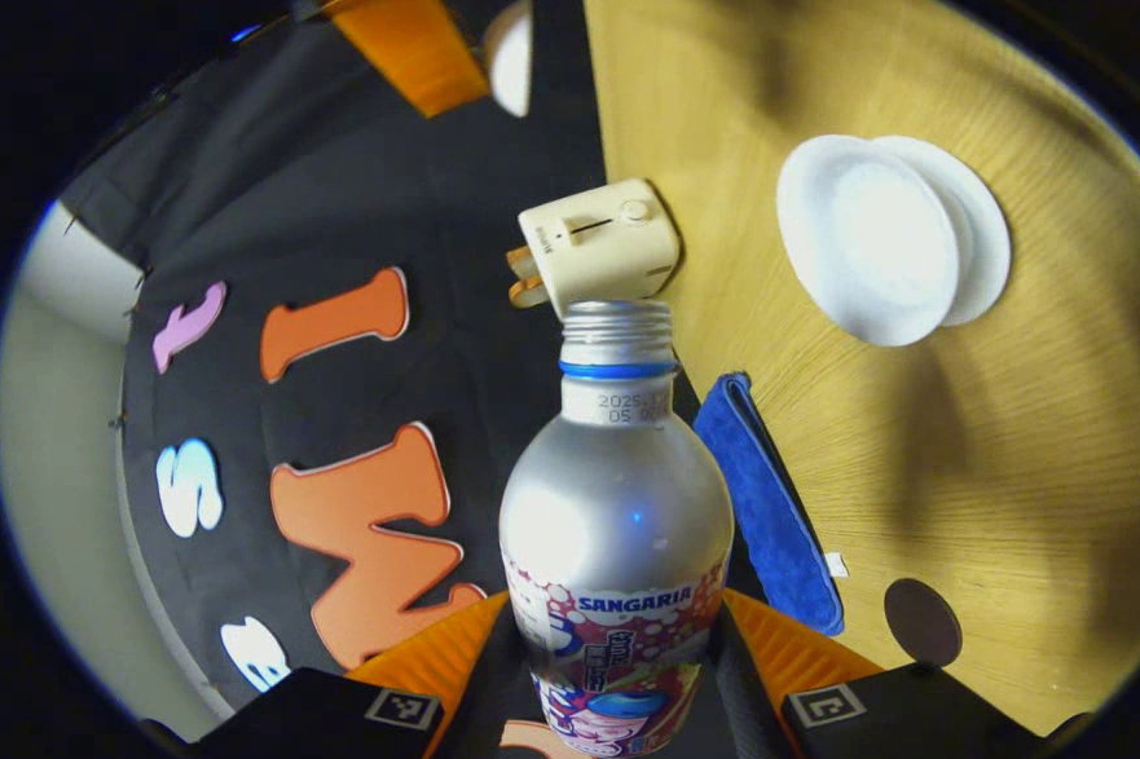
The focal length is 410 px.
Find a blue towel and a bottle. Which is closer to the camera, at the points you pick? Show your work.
Blue towel: at (775, 528), depth ≈ 41.3 cm
Bottle: at (615, 521), depth ≈ 8.6 cm
Comparison: 8.6 < 41.3
Answer: bottle
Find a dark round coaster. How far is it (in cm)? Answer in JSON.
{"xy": [925, 629], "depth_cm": 20.2}
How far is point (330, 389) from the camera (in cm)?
57.6
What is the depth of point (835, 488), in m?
0.305
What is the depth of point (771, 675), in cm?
7.9
